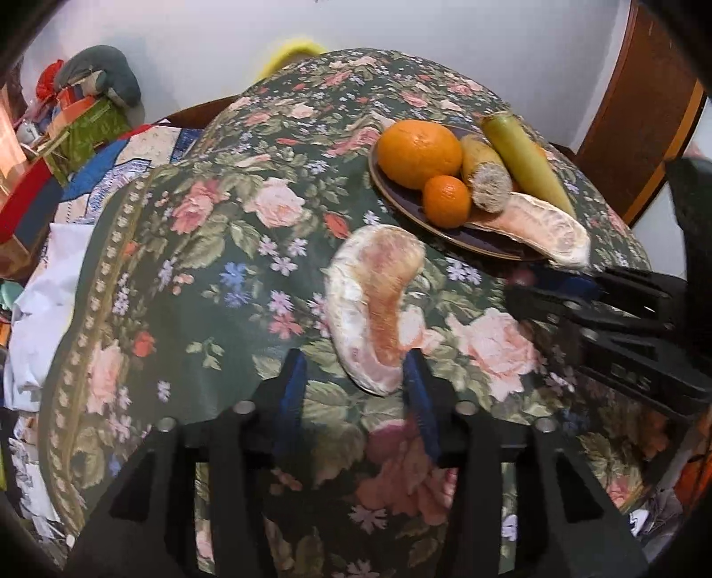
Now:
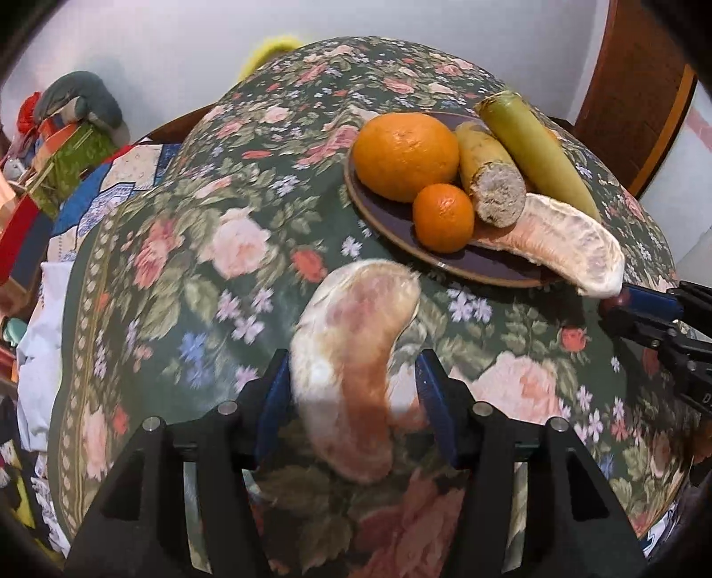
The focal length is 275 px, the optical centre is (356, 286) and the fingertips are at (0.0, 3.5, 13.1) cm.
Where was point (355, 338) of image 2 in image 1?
[377, 275]
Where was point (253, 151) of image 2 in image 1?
[285, 138]
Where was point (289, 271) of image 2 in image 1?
[321, 228]
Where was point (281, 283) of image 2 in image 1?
[313, 237]
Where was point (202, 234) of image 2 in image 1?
[247, 192]
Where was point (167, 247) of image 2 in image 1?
[210, 201]
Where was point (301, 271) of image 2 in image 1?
[331, 230]
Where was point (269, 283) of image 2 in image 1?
[304, 236]
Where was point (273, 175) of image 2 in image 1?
[306, 159]
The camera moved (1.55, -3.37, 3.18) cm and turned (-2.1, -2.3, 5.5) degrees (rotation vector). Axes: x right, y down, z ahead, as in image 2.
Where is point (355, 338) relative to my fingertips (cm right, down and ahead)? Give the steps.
In image 1: (377, 275)
Lens distortion: small
With the camera's turn undone = (377, 275) rotated by (2.1, 2.3, -5.5) degrees = (387, 262)
Shift in y = 262 − 338 = -76 px
Pixels from centre = 262 − 286 = -24 px
Depth = (focal length × move down − pixels from centre × move ahead) / shift = (275 × (-3.37) − (-24) × 3.18) / (-76) = (-926.75 − (-76.32)) / (-76) = -850.43 / (-76) = 11.2 cm
Right of the camera = (x − centre x) × depth / focal length = (355 − 356) × 11.2 / 275 = 0.0 cm
Down from the camera = (y − centre y) × depth / focal length = (338 − 286) × 11.2 / 275 = 2.1 cm
From the fingertips = (right, down, depth) − fingertips = (0.0, 2.1, 11.2) − (0.0, 3.5, 13.1) = (0.0, -1.4, -1.9) cm
Would closing now pinch that exact spot? maybe
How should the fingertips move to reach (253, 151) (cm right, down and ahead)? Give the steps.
In image 1: (285, 138)
Lens distortion: large, but it has little effect on this depth
With the camera's turn undone = (285, 138) rotated by (2.1, 2.3, -5.5) degrees = (281, 134)
Shift in x = 281 − 253 = 28 px
Pixels from centre = 281 − 356 = -75 px
Depth = (focal length × move right − pixels from centre × move ahead) / shift = (275 × 1.55 − (-75) × 3.18) / 28 = (426.25 − (-238.5)) / 28 = 664.75 / 28 = 23.7 cm
Right of the camera ≈ -10.3 cm
Down from the camera ≈ -13.6 cm
From the fingertips = (right, down, depth) − fingertips = (-10.3, -13.6, 23.7) − (0.0, 3.5, 13.1) = (-10.3, -17.1, 10.6) cm
Would closing now pinch that exact spot? no
